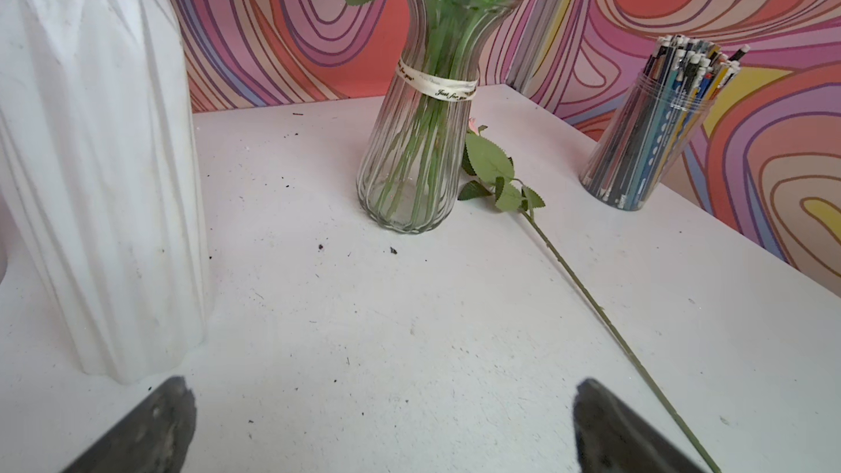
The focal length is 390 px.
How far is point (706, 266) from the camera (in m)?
0.44
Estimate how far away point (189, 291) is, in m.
0.22
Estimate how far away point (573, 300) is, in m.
0.36
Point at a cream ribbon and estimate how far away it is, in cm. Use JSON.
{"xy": [452, 91], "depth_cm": 31.1}
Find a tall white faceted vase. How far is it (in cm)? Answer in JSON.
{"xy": [60, 38], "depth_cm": 12.7}
